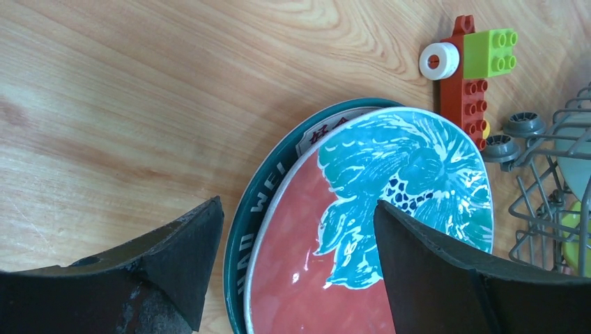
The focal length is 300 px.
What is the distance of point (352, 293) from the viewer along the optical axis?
215mm

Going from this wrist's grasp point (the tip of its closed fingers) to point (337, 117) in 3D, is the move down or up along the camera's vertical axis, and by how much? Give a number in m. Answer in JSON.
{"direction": "up", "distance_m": 0.048}

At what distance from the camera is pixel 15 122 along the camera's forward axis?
12.1cm

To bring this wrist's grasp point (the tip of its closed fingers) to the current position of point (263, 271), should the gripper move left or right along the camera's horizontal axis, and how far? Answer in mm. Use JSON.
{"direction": "left", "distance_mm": 19}

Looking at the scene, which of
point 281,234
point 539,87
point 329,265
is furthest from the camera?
point 539,87

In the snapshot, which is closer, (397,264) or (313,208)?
(397,264)

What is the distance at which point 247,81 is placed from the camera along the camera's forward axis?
0.169m

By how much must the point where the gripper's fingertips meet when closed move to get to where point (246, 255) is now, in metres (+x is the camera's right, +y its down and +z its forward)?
(-0.027, 0.027, 0.008)

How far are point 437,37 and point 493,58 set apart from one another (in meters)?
0.052

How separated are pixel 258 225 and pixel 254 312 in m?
0.050

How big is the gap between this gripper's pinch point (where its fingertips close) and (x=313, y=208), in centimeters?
3.5

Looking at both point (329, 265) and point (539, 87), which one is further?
point (539, 87)

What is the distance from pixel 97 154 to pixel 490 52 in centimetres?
24.8

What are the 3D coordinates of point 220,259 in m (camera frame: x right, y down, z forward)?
(-0.048, 0.054, 0.179)

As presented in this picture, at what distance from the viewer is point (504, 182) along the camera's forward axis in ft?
1.144

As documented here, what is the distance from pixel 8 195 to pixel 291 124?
0.138 m

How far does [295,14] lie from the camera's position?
17.7 centimetres

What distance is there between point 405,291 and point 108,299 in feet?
0.294

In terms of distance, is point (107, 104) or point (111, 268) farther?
point (107, 104)

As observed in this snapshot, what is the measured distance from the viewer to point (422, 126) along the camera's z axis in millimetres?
201

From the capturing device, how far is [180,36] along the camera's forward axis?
5.79 inches

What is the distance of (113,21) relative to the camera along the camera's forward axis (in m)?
0.132

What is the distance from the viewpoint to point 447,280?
7.7 cm

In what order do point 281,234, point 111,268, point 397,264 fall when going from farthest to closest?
point 281,234 → point 397,264 → point 111,268

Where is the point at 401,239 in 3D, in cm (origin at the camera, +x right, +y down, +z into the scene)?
(3.7, 2.6, 11.0)

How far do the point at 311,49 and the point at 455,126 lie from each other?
0.371 feet

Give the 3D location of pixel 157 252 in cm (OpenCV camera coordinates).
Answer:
(-3.9, 2.3, 8.2)
